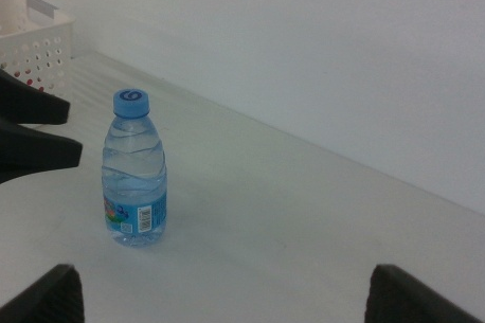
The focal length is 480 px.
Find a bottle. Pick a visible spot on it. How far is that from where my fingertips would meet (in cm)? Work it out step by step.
Where the fingertips would meet: at (228, 296), depth ≈ 11.9 cm
Bottle: at (132, 168), depth ≈ 44.3 cm
Forward = object depth − fingertip depth = 44.3 − 11.9 = 32.4 cm
Right of the fingertips ≈ -7.1 cm
Down from the fingertips ≈ -3.1 cm
Distance = √(forward² + right² + down²) = √(32.4² + (-7.1)² + (-3.1)²) = 33.3 cm
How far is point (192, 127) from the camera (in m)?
0.728
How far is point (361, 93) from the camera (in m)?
0.627
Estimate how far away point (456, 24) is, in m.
0.522
